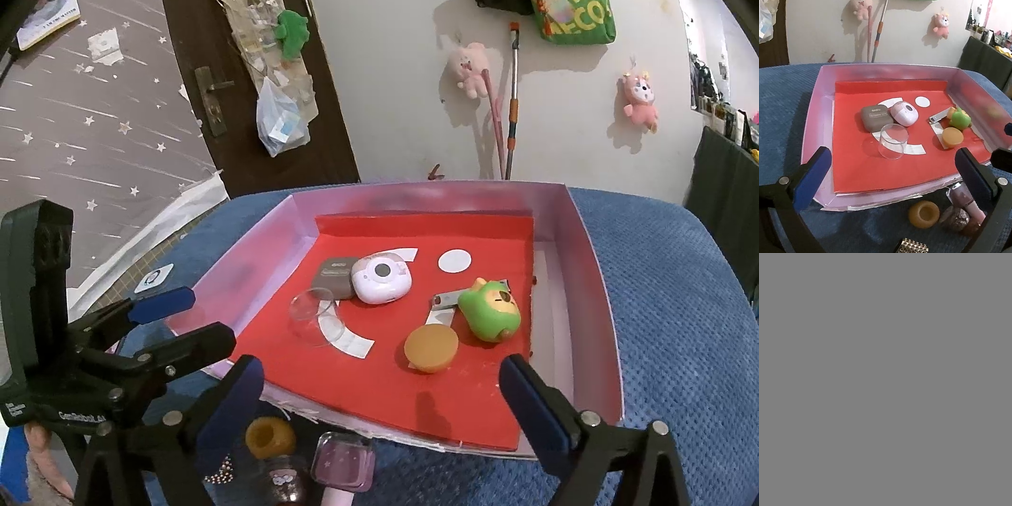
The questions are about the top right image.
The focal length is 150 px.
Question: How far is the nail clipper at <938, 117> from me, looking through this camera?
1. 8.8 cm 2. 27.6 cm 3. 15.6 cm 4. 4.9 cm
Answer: 2

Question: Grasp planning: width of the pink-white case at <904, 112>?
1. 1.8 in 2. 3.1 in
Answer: 1

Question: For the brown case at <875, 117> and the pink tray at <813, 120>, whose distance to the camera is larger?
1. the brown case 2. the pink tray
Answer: 1

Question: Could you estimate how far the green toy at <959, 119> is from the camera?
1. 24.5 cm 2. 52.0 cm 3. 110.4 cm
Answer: 1

